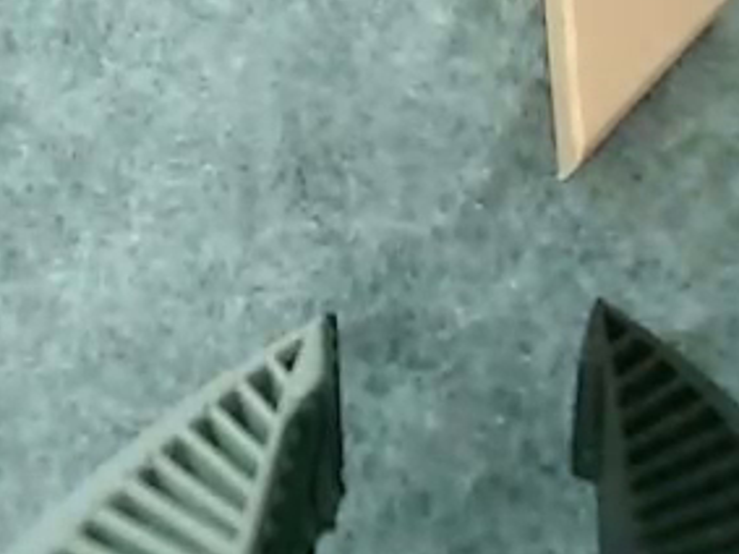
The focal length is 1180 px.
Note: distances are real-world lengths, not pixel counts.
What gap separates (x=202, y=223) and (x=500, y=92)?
43 mm

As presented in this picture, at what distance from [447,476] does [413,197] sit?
0.036 metres

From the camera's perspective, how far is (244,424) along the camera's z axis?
11.7 cm

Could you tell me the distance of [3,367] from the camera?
0.149m

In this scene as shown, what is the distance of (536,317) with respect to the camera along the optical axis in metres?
0.151

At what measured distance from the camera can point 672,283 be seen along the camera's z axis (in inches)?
5.98

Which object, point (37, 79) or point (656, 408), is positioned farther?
point (37, 79)

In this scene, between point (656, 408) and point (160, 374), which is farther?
point (160, 374)

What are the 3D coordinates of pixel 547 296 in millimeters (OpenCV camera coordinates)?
(23, 3, 151)

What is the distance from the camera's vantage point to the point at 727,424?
0.356 feet

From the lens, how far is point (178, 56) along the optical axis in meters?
0.156

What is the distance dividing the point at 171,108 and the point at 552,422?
64 millimetres

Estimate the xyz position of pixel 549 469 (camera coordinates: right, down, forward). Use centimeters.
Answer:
(2.3, 2.4, 14.8)

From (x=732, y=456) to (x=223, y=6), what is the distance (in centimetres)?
9.1

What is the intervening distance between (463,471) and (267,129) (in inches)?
1.99

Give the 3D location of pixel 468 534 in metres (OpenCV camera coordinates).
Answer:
(0.012, 0.032, 0.147)

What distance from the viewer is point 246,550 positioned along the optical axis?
97 millimetres

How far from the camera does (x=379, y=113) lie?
155 millimetres

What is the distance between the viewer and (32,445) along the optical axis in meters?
0.147

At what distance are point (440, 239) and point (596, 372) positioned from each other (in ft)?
0.119
